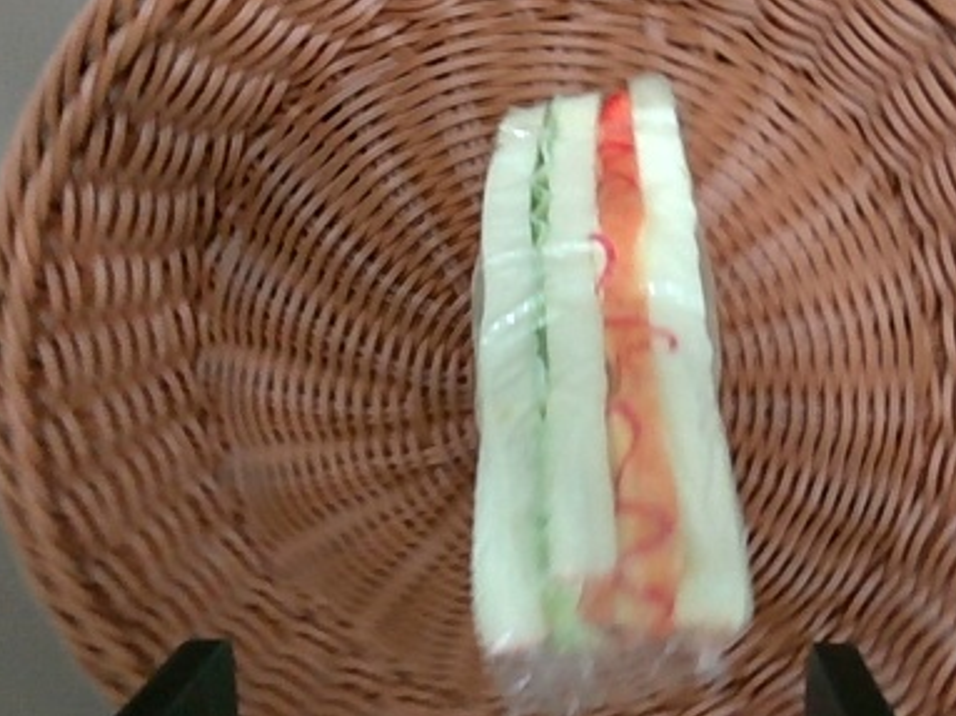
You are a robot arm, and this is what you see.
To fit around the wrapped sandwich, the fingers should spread 4.8 cm.
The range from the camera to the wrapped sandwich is 17.2 cm.
